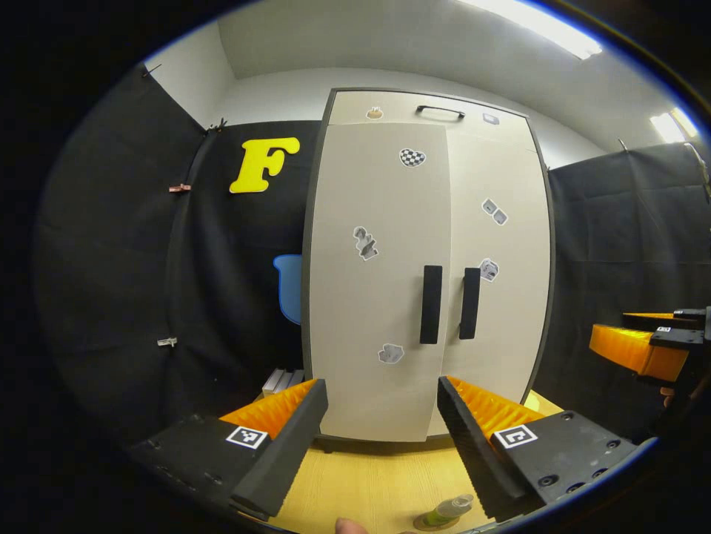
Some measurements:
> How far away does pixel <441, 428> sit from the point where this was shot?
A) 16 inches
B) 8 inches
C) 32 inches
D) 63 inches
A) 16 inches
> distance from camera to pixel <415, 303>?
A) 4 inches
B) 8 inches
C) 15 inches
C) 15 inches
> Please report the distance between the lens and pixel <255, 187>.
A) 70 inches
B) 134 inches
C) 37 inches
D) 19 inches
C) 37 inches
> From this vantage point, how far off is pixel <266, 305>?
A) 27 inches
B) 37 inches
B) 37 inches
